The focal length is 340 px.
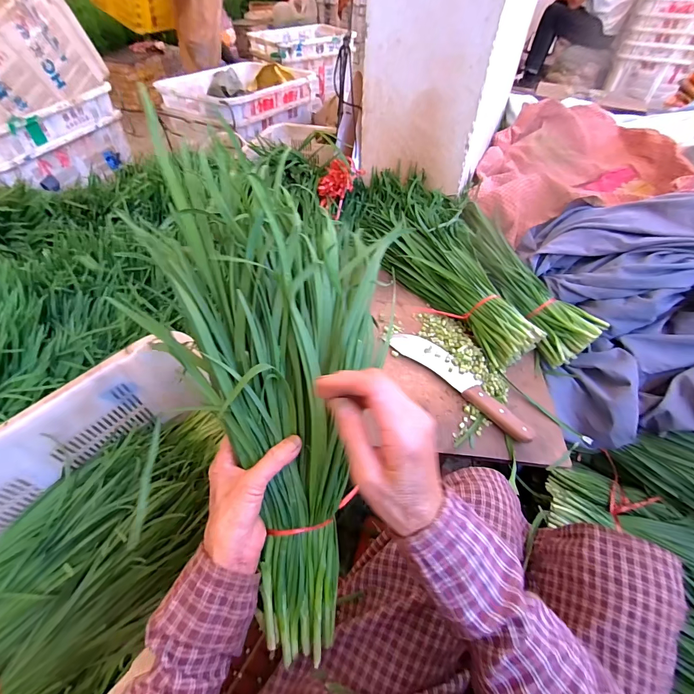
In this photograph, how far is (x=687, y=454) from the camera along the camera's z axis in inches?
22.88

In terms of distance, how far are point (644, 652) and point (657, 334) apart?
1.690 feet

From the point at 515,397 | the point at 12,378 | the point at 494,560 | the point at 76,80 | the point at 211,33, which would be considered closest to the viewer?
the point at 494,560

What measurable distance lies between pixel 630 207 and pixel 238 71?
1898mm

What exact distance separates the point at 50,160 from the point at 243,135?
2.424ft

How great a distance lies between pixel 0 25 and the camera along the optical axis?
1.09 metres

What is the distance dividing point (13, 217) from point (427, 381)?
3.685 feet

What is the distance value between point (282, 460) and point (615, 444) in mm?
582

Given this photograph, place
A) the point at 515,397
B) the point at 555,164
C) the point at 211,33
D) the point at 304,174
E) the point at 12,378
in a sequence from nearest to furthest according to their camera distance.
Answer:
the point at 515,397 < the point at 12,378 < the point at 304,174 < the point at 555,164 < the point at 211,33

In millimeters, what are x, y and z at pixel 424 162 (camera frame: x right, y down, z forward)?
(185, -439, 814)

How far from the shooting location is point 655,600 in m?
0.35

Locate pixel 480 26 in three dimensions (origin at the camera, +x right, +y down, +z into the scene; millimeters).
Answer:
(238, -569, 607)

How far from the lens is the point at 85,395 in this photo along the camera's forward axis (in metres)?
0.63

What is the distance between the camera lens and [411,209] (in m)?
0.81

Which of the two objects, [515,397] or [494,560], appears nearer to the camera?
[494,560]

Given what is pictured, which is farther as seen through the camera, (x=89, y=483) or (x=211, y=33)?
(x=211, y=33)

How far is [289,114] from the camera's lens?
5.356 ft

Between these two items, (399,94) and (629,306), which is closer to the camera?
(629,306)

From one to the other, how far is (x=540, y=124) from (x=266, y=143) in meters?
0.89

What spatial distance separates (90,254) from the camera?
2.478 feet

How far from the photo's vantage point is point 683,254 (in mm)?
574

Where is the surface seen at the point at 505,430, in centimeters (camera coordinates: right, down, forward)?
(25.0, 13.1, 53.8)

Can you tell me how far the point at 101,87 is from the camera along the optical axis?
1.42 m
